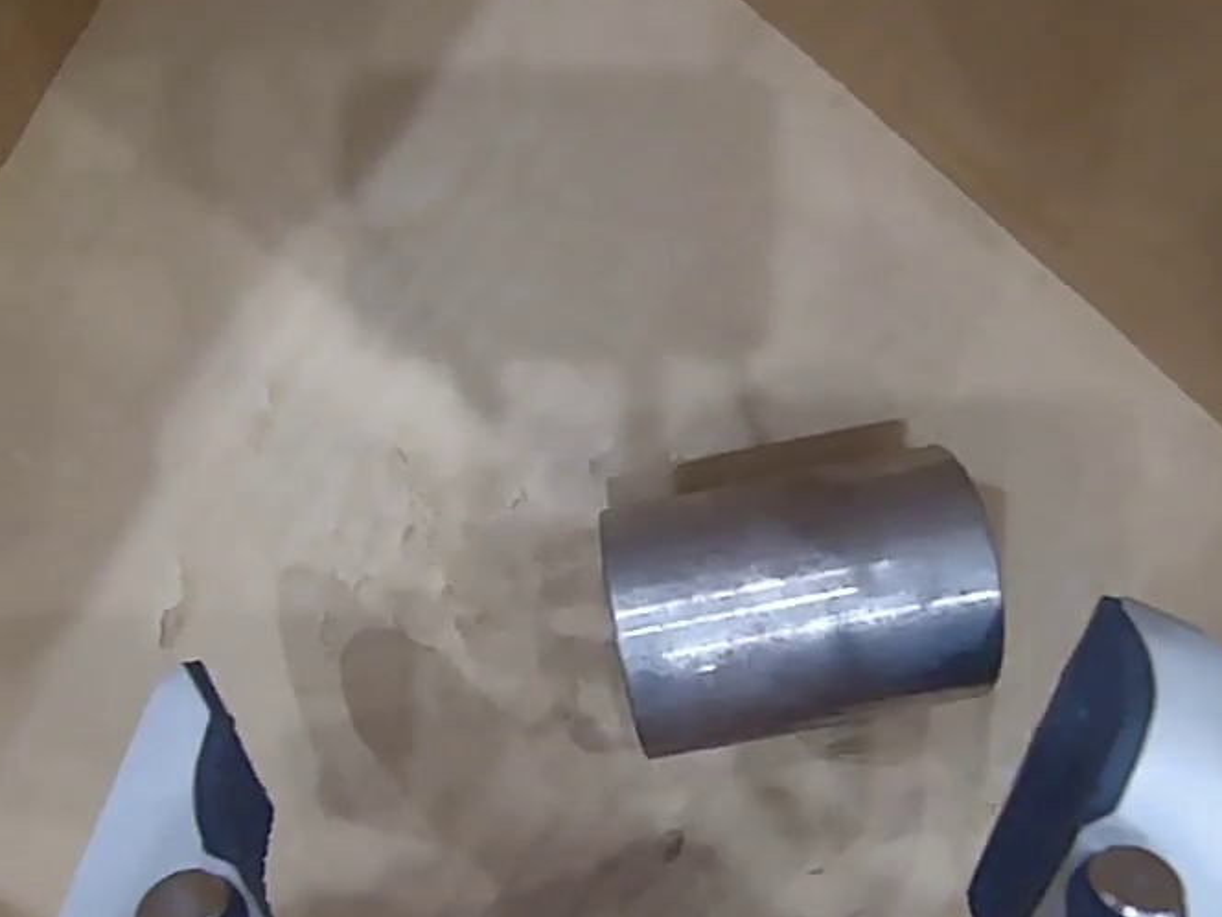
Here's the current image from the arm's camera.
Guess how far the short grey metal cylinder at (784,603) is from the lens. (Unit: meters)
Approximately 0.115 m
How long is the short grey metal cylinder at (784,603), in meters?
Approximately 0.051 m
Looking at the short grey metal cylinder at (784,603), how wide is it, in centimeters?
Approximately 3.4 cm
